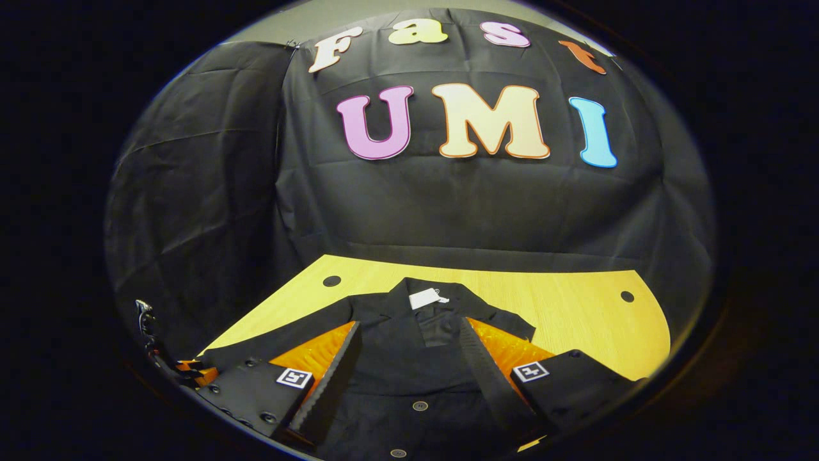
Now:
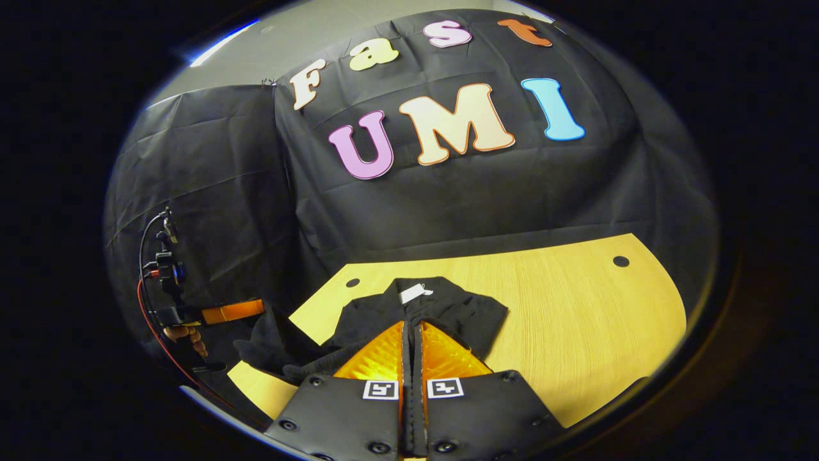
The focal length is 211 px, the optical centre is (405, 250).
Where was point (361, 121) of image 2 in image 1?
[382, 94]
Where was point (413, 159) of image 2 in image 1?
[432, 147]
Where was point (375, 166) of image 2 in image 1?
[384, 146]
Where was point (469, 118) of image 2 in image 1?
[508, 118]
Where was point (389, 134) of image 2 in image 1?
[412, 114]
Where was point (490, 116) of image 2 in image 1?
[531, 122]
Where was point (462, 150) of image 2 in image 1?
[492, 149]
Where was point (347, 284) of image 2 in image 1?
[324, 281]
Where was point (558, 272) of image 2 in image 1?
[576, 303]
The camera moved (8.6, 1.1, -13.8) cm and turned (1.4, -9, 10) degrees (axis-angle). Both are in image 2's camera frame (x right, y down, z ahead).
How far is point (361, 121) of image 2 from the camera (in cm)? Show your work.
In image 1: (382, 94)
Lens distortion: too large to triangulate
Depth by eye ≈ 72.4 cm
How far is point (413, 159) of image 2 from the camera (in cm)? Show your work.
In image 1: (432, 147)
Lens distortion: too large to triangulate
Depth by eye ≈ 74.9 cm
